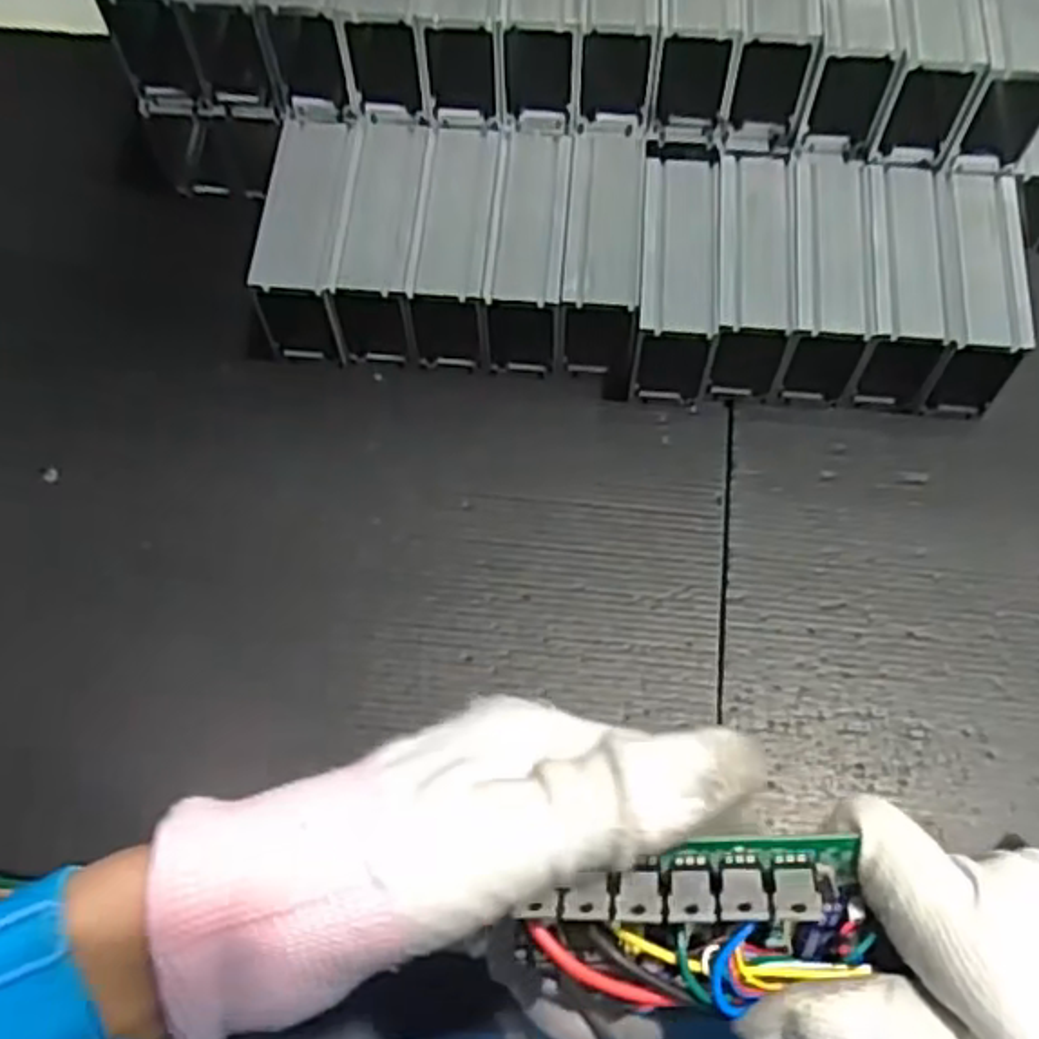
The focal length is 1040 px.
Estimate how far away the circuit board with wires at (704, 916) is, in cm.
23.7
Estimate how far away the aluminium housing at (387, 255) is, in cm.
44.0
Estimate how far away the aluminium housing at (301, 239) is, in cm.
44.0
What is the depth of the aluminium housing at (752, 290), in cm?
44.1
